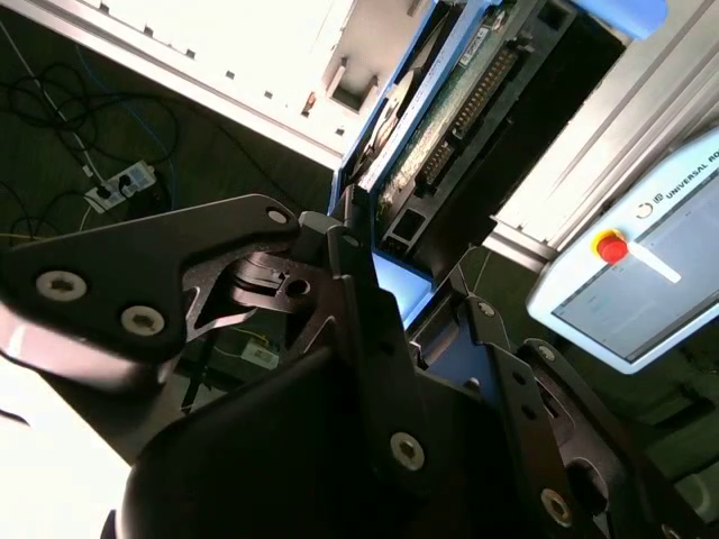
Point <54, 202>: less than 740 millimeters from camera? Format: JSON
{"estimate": false}

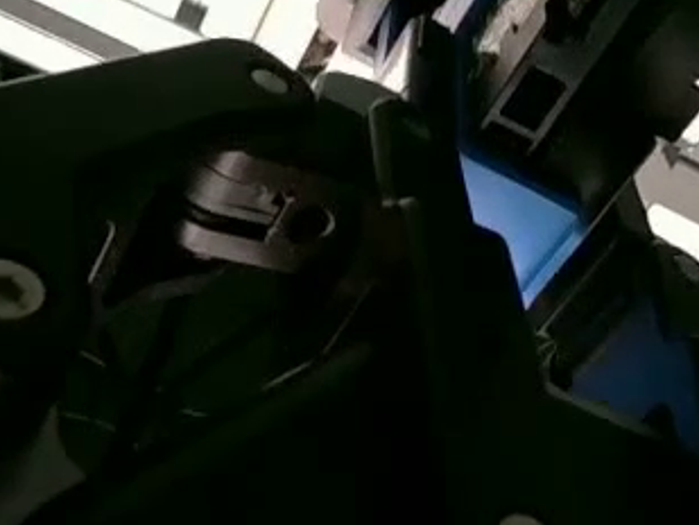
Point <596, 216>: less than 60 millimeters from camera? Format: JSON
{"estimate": false}

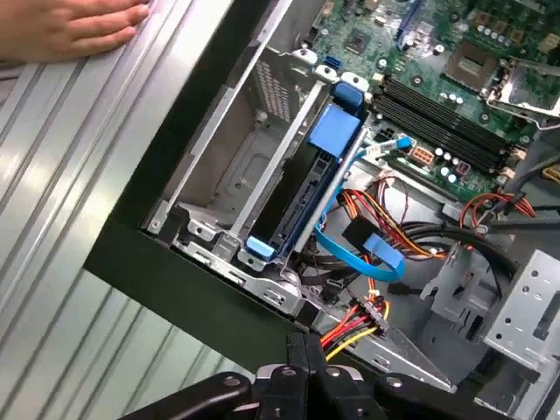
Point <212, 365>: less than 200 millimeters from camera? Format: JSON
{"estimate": false}

